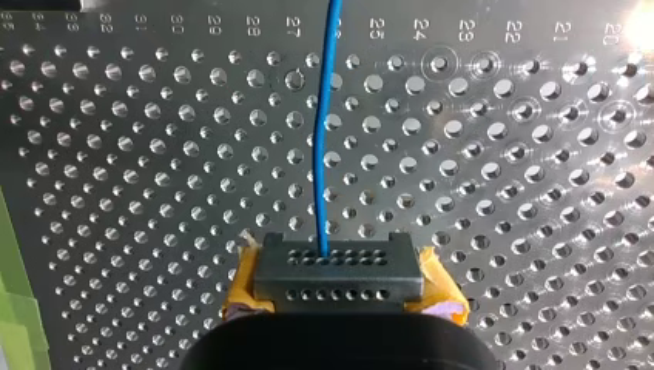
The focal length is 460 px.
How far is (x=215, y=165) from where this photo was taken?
0.851 ft

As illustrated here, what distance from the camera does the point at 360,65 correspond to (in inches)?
8.76

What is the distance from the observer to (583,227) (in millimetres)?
232

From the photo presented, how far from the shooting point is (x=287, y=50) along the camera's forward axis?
0.226m

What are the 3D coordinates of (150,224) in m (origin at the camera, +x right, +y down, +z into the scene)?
(-0.109, 0.016, 0.285)

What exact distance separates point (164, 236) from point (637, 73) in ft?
0.855

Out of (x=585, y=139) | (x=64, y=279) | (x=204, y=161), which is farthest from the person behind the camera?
(x=64, y=279)

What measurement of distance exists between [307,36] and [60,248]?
216 millimetres

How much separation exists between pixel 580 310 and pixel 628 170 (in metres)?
0.080

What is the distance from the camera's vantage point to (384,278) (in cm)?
11.2

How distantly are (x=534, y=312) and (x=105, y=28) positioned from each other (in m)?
0.273

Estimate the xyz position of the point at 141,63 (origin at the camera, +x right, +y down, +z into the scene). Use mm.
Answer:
(-98, -70, 244)

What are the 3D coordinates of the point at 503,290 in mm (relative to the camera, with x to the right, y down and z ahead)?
(95, 50, 254)

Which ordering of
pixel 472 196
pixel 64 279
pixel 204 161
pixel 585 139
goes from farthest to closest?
pixel 64 279 > pixel 204 161 > pixel 472 196 > pixel 585 139

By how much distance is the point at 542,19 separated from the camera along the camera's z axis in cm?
20.0

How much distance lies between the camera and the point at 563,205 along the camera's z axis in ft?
0.752

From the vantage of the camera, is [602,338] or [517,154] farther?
[602,338]

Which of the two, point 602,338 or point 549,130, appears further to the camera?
point 602,338

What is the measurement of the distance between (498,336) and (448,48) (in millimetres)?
164

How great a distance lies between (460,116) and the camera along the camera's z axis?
0.222 metres

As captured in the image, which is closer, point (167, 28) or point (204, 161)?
point (167, 28)

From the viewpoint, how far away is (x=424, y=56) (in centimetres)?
21.5

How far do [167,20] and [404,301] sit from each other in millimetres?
192
